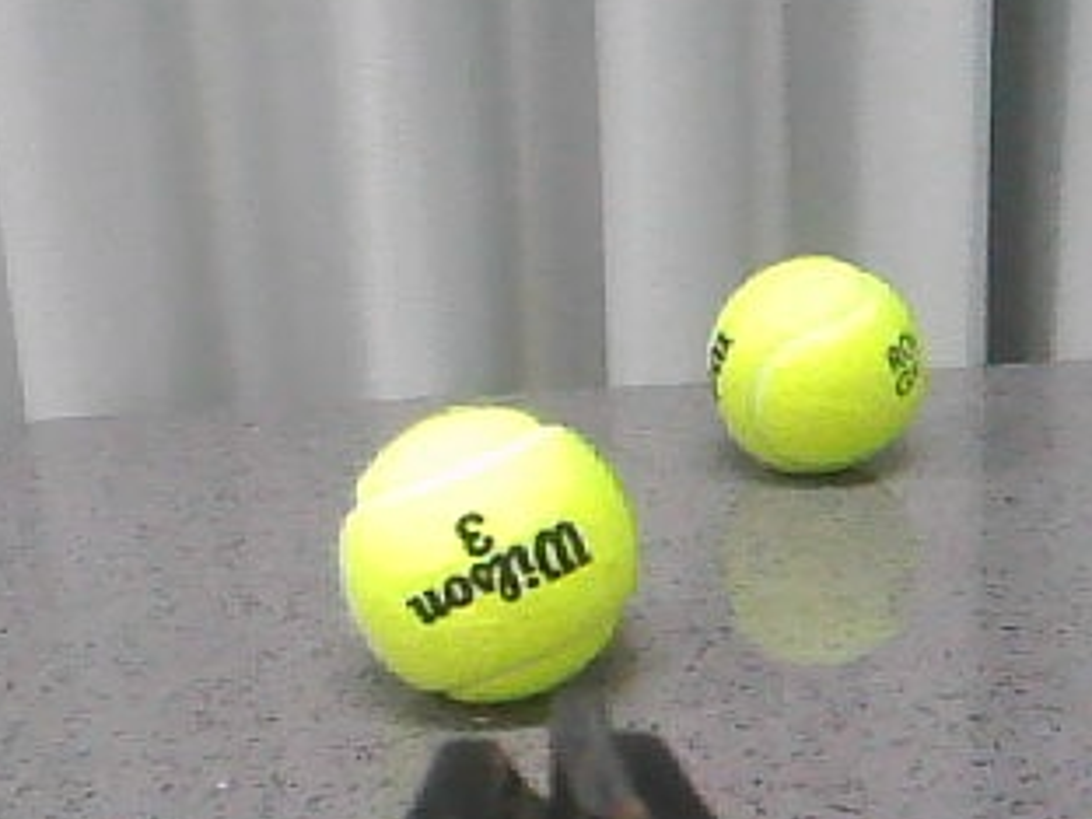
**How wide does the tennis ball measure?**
6.6 cm

